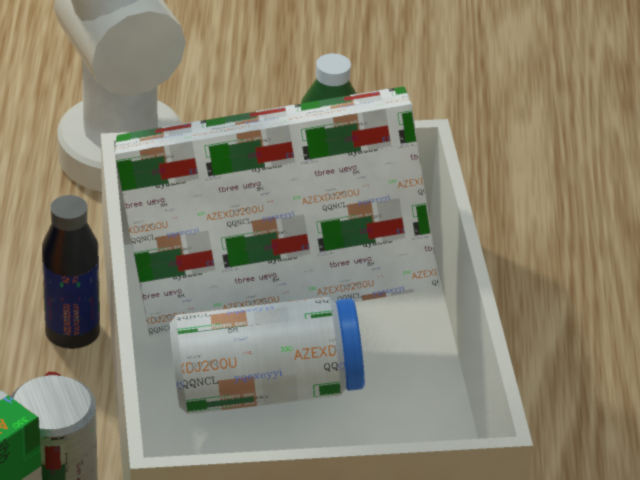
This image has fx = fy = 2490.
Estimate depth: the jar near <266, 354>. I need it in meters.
1.94
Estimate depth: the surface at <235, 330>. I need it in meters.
1.95
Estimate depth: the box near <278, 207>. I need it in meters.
2.01
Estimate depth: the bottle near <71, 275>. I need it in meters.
2.04
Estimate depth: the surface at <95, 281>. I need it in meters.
2.06
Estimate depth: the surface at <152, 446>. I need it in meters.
2.01
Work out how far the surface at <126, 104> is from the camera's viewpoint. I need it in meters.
2.21
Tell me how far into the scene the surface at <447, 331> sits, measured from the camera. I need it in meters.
2.13
